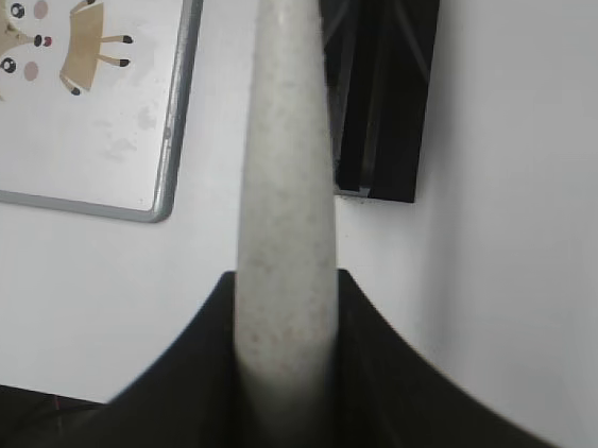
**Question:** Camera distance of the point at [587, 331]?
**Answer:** 12.9 in.

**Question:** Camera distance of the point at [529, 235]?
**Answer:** 13.0 in.

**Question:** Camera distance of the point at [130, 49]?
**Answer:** 13.8 in.

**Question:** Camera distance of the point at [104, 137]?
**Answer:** 13.9 in.

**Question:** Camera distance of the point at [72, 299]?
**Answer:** 14.3 in.

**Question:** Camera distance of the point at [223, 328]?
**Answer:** 3.6 in.

